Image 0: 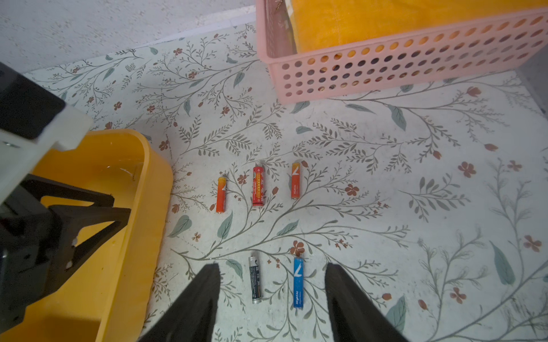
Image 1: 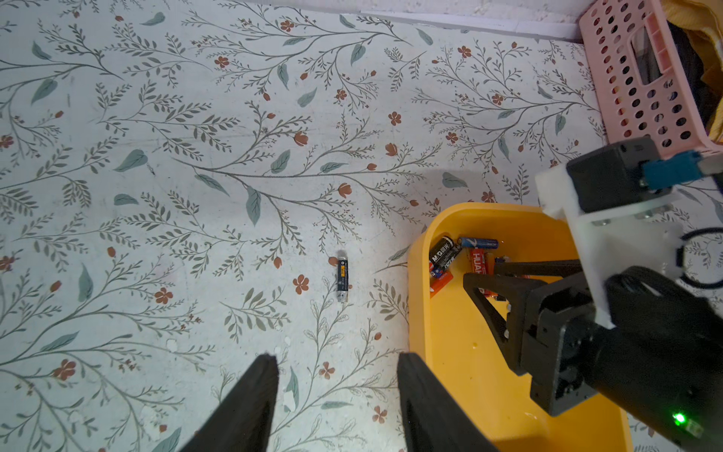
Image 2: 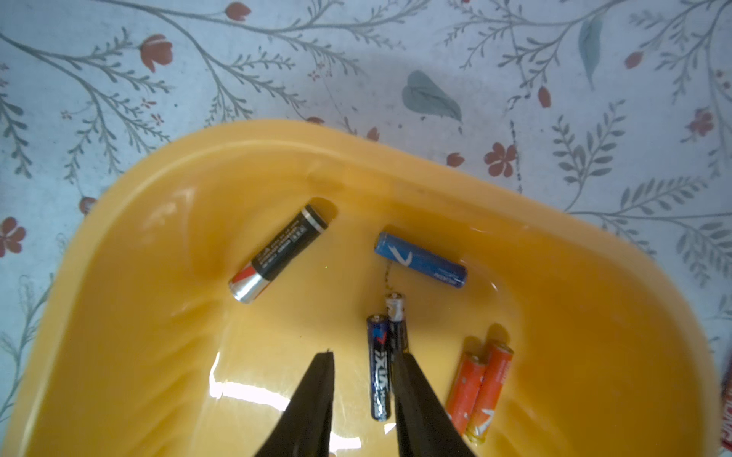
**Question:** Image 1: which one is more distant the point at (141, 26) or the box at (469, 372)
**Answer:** point at (141, 26)

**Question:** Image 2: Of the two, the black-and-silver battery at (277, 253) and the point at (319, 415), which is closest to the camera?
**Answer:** point at (319, 415)

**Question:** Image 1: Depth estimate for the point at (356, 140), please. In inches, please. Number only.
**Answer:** 11.5

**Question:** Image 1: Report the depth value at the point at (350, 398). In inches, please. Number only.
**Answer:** 9.3

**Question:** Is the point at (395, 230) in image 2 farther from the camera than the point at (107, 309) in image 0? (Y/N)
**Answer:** N

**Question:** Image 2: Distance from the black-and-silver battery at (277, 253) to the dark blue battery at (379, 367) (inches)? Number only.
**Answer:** 2.6

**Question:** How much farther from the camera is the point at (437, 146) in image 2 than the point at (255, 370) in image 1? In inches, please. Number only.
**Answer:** 2.1

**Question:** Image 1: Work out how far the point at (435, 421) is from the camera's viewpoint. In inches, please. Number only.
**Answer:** 2.5

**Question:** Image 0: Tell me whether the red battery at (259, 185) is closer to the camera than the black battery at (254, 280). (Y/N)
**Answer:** N

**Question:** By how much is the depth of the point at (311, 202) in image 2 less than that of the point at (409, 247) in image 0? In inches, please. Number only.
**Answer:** 3.2

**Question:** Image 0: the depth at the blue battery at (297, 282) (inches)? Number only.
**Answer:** 7.9

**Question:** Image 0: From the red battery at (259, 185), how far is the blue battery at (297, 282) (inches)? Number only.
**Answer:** 4.3

